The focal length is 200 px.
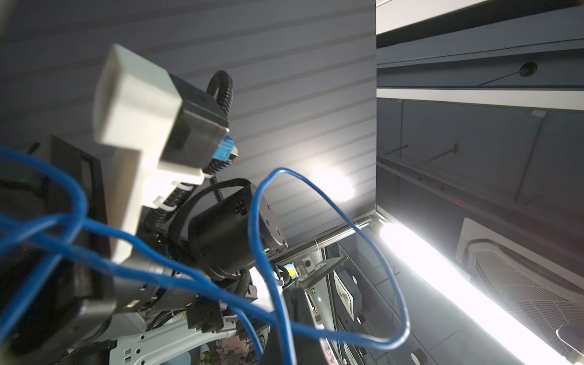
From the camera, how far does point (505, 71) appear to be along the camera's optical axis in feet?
5.693

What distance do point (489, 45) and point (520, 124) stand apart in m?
0.745

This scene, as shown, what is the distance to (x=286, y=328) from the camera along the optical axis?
0.068m

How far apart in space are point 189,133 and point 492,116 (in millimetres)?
2895

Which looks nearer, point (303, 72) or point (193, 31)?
point (193, 31)

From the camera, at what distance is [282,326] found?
6.9 cm

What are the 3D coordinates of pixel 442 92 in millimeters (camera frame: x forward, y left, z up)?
(1598, -1173, 660)

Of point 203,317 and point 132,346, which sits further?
point 132,346

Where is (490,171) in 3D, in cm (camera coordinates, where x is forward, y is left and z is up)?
(217.2, -210.9, 11.4)

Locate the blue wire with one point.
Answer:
(252, 217)

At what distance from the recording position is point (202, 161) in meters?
0.102

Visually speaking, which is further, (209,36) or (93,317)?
(209,36)

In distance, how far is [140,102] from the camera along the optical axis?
2.84 inches

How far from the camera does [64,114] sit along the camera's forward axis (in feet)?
1.431

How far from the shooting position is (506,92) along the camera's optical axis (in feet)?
4.092

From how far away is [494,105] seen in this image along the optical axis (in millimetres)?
1338

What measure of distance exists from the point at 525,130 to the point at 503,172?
0.418 m

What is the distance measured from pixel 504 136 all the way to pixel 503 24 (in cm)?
94.1
